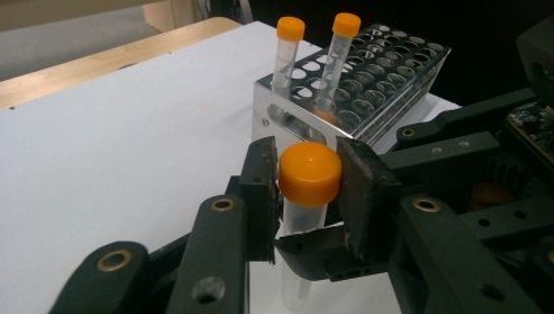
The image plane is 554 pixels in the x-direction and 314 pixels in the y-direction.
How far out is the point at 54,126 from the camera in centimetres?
29.0

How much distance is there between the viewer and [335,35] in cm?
23.6

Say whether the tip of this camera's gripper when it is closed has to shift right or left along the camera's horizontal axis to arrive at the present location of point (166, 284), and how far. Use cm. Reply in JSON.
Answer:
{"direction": "left", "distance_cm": 3.4}

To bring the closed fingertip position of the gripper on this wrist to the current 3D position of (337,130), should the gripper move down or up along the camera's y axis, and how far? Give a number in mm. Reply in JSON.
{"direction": "up", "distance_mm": 22}

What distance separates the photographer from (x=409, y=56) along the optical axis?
0.316m

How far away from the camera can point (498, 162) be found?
0.354 feet

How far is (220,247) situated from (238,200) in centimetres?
1.8

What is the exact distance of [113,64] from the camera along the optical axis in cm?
41.8

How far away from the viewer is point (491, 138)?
0.361 feet

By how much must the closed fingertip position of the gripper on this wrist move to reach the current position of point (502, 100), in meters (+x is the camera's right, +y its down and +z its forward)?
(0.087, -0.026, 0.009)

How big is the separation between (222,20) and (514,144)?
0.578 meters

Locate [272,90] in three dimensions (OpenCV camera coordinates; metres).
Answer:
(-0.004, -0.057, 0.243)

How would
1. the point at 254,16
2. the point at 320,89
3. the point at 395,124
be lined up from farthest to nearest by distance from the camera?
1. the point at 254,16
2. the point at 395,124
3. the point at 320,89

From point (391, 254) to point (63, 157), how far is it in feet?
0.975

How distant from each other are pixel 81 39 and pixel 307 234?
2.257 m

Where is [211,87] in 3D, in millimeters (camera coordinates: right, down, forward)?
(-85, -91, 368)

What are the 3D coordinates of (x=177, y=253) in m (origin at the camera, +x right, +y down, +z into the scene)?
(-0.025, 0.024, 0.070)

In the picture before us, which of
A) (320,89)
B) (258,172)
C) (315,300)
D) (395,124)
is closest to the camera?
(258,172)

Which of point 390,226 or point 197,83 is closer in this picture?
point 390,226

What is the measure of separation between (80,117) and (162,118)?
0.280ft

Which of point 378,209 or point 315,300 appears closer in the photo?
point 378,209

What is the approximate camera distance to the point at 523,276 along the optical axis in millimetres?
62

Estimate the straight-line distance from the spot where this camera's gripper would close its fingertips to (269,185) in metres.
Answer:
0.036

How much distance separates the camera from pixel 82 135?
0.937 ft

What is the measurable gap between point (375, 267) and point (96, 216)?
0.218m

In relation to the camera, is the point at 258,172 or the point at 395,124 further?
the point at 395,124

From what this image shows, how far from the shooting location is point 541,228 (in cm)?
8.2
